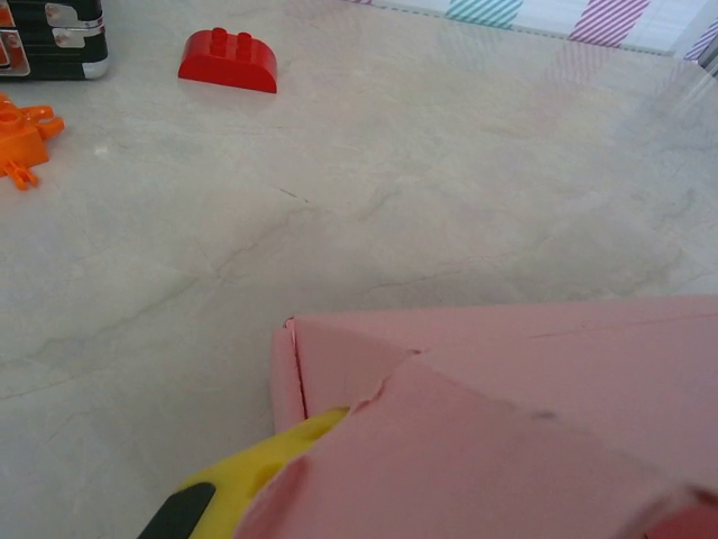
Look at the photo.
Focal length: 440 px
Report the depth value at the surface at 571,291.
Depth: 26.0 centimeters.
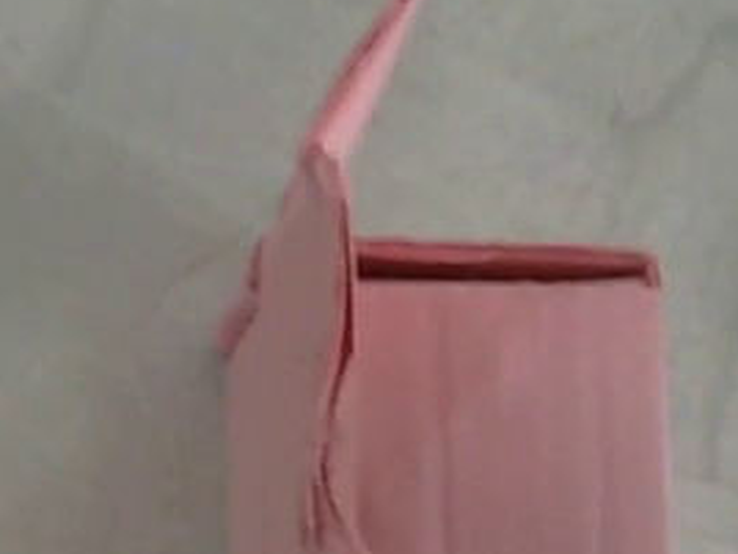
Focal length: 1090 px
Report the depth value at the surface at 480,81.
Depth: 22.3 centimeters.
